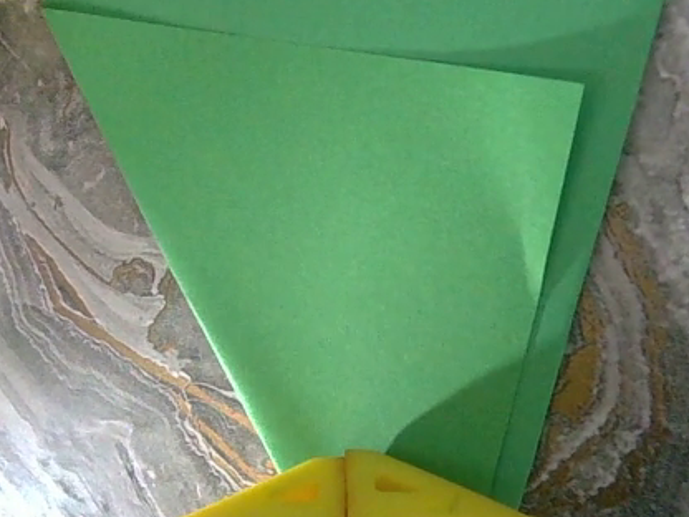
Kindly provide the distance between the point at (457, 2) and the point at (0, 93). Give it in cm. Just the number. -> 9.1
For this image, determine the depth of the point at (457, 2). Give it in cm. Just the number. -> 8.0
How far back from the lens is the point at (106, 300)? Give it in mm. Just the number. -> 115
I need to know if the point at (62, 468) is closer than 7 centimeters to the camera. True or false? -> False.
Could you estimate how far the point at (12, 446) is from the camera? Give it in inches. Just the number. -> 5.2
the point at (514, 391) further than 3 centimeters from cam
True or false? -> True.
